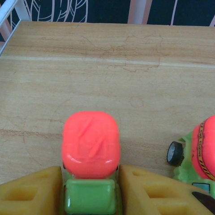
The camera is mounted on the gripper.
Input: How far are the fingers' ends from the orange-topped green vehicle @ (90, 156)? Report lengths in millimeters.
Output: The orange-topped green vehicle @ (90, 156) is 28 mm away.
